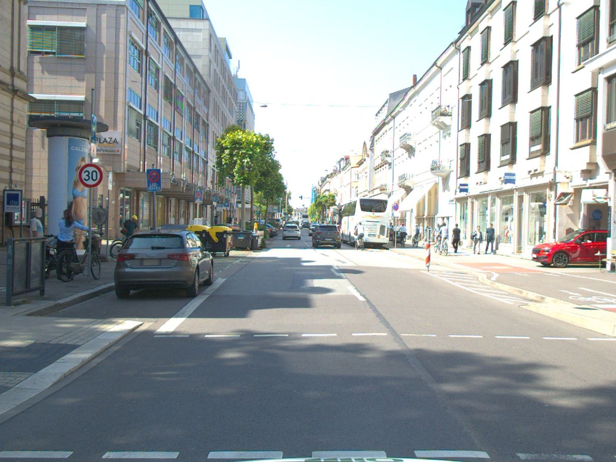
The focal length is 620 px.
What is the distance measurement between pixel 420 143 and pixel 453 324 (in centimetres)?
5154

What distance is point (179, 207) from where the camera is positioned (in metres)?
62.0

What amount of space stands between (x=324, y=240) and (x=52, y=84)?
19.6 m

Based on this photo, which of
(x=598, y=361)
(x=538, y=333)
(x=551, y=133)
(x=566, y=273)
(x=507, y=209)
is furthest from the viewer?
(x=507, y=209)

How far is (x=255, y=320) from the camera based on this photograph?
10341 mm

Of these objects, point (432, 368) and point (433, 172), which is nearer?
point (432, 368)

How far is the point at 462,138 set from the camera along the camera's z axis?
4419 cm

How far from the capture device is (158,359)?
7393 mm

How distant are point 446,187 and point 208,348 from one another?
43.8 meters

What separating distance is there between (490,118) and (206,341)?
33989mm

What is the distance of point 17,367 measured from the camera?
6.66m

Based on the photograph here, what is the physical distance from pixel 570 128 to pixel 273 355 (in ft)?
82.5

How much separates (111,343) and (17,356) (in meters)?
1.33

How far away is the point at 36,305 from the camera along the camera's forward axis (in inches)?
446

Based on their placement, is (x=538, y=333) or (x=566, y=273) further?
(x=566, y=273)

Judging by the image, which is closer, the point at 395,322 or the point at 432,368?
the point at 432,368

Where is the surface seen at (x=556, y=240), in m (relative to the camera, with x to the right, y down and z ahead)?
(11.58, 0.43, 28.75)

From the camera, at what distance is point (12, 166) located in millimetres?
27919

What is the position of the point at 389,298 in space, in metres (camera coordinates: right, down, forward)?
(1.77, 1.41, 13.48)

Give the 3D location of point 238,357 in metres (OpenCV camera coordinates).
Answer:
(-0.82, 1.44, 7.44)

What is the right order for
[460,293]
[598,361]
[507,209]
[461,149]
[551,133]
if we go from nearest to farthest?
[598,361], [460,293], [551,133], [507,209], [461,149]

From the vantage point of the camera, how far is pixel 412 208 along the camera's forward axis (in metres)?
53.1

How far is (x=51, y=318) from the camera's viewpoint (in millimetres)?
9917
